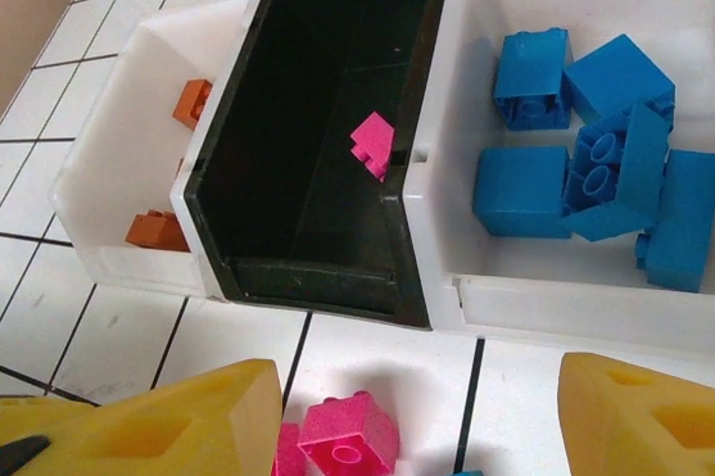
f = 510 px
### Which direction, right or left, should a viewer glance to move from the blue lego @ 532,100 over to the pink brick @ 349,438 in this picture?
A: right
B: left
B

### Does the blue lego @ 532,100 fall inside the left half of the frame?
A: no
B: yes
A

